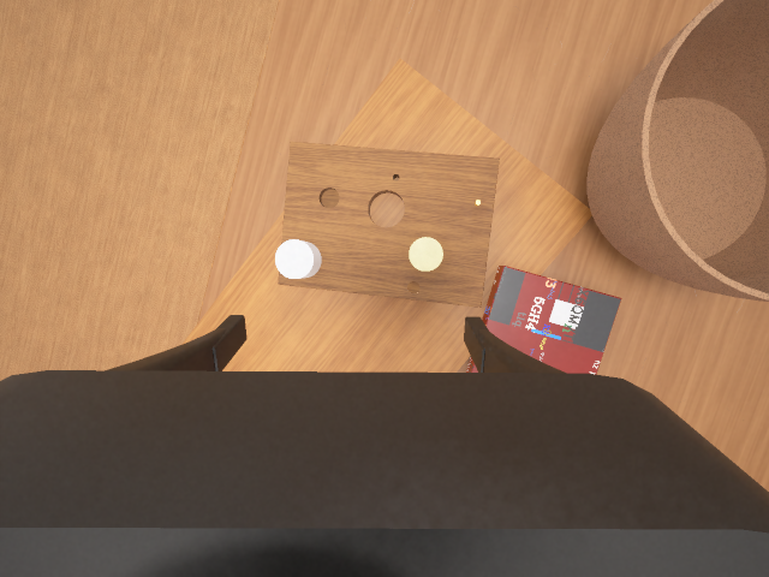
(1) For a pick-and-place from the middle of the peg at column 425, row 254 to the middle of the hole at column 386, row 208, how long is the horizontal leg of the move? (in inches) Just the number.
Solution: 2
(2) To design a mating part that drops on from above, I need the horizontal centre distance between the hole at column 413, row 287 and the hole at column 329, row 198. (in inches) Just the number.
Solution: 5
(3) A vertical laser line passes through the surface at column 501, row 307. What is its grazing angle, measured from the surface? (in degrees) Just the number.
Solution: 90
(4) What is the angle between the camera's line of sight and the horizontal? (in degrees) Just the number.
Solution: 84
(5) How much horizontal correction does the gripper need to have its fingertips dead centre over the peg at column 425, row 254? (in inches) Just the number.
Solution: 2
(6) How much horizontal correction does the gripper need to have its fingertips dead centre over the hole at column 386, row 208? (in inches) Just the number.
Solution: 3
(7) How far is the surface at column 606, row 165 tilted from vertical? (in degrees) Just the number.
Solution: 6
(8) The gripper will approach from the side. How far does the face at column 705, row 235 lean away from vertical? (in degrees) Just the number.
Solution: 90
